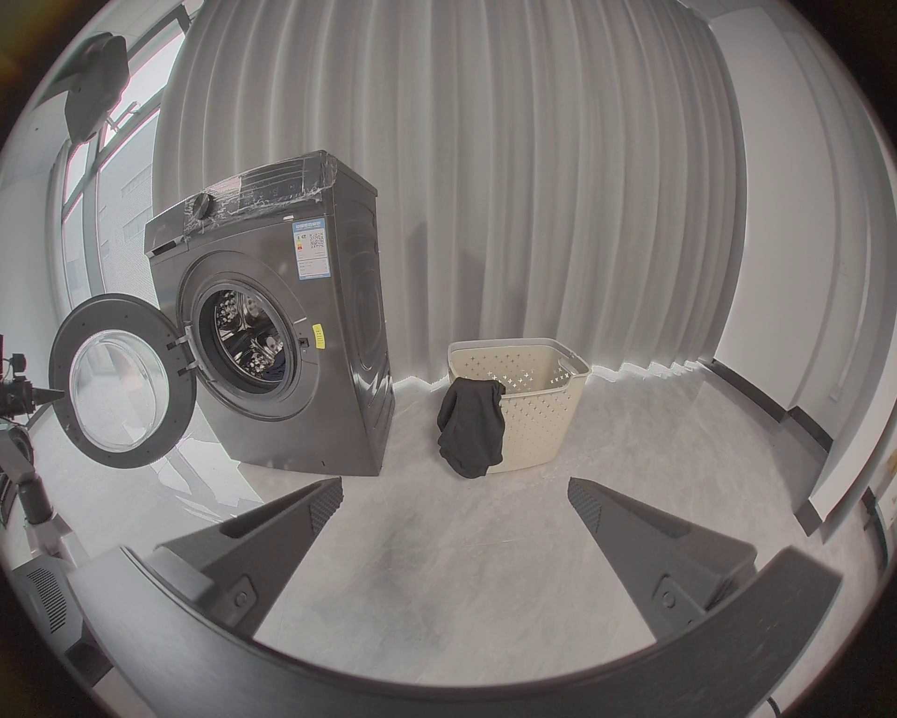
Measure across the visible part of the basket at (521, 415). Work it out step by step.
Actual size ≈ 41.9 cm
Edge pixels: (517, 338), (525, 467)
Size in pixels = √((525 − 517)² + (467 − 338)²) = 129 px
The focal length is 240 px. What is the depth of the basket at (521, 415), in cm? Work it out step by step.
Depth = focal length × actual size ÷ size in pixels = 240 × 41.9 ÷ 129 = 78.0 cm
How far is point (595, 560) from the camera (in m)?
0.439
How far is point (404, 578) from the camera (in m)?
0.436
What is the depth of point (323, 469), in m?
0.666
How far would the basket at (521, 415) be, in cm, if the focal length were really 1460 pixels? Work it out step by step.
Depth = focal length × actual size ÷ size in pixels = 1460 × 41.9 ÷ 129 = 474.2 cm
